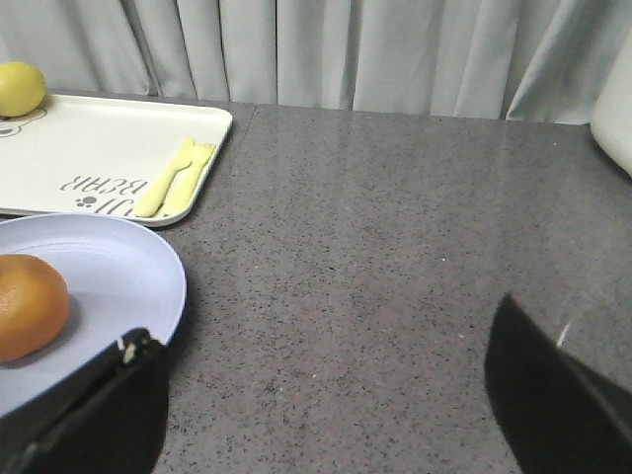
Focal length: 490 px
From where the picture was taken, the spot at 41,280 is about 0.336 meters away.
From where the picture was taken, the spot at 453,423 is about 0.322 meters away.
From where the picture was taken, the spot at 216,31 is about 0.676 meters away.
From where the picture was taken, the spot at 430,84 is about 0.695 meters away.
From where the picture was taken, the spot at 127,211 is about 0.488 meters away.
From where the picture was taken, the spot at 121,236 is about 0.429 meters away.
